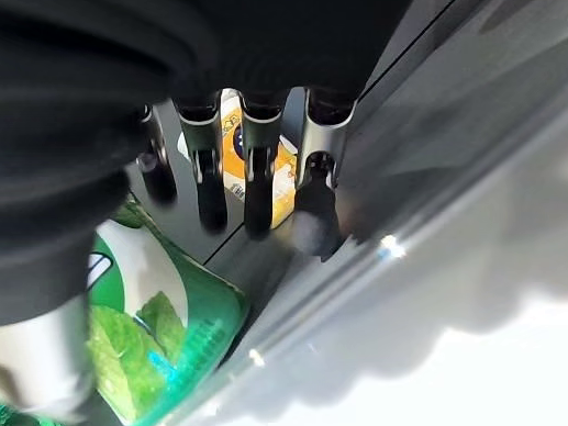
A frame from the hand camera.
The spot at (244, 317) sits 12.8 cm from the camera.
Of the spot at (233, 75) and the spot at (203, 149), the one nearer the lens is the spot at (233, 75).
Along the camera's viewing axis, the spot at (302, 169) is 13.4 cm out.
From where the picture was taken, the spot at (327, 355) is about 6.6 cm away.
